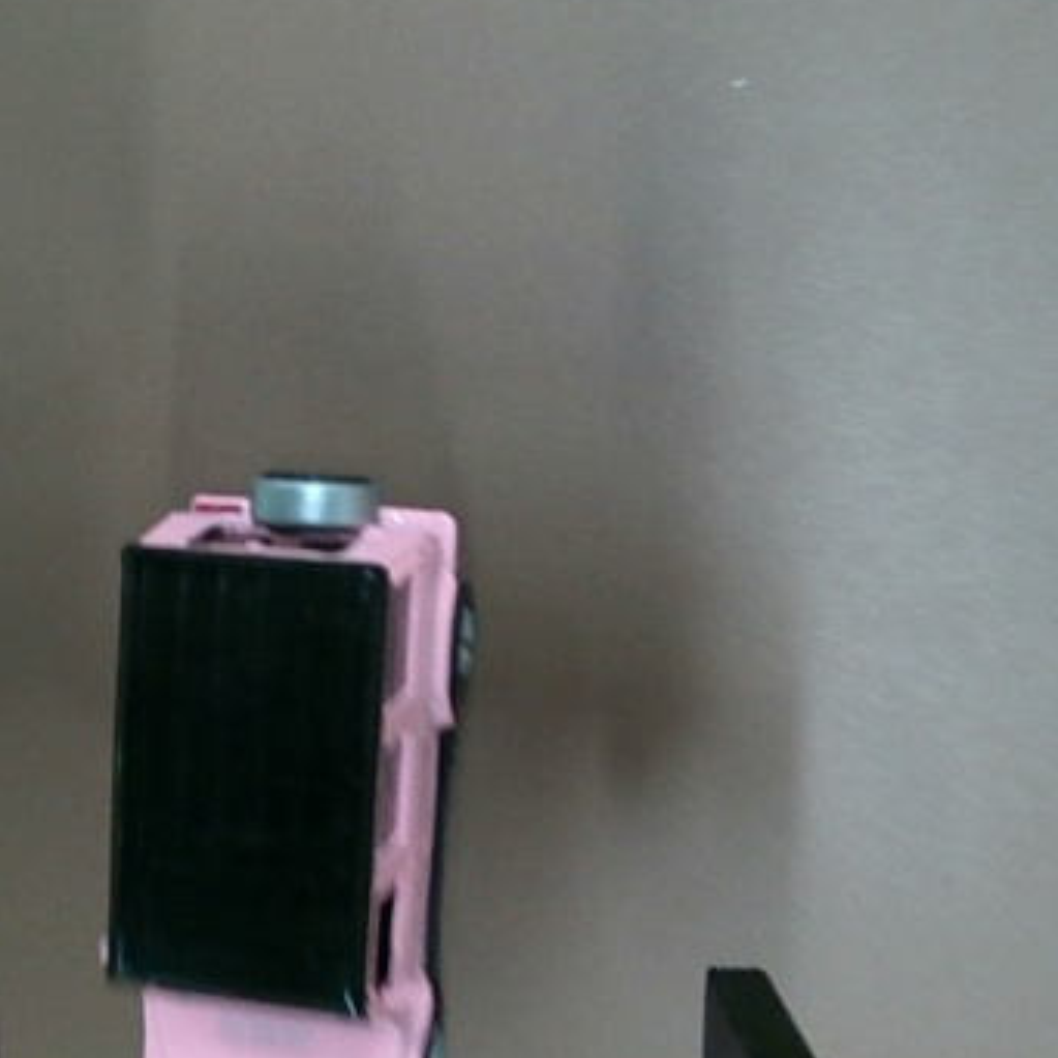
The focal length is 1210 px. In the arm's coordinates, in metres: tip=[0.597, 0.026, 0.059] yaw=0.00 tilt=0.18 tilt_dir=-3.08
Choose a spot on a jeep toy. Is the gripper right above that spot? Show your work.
Jeep toy: pixel (280, 820)
Spot straight below the gripper: (391, 918)
Gap right in the picture ≈ -0.015 m
Gap up in the picture ≈ 0.018 m
Picture right, in the arm's axes = (cos(yaw), sin(yaw)) = (cos(0.00), sin(0.00)) = (1.000, 0.000)
Picture up, in the arm's axes = (-sin(yaw), cos(yaw)) = (0.000, 1.000)
Move = gap right * picture right + gap up * picture up = -0.015 * (1.000, 0.000) + 0.018 * (0.000, 1.000) = (-0.015, 0.018) m
Goal = tip + move = (0.597, 0.026) + (-0.015, 0.018) = (0.582, 0.044) m
Length of the move = sqrt((-0.015)^2 + 0.018^2) = 0.023 m
Lined up (within 0.02 m)? 0.023 >= 0.02, so no
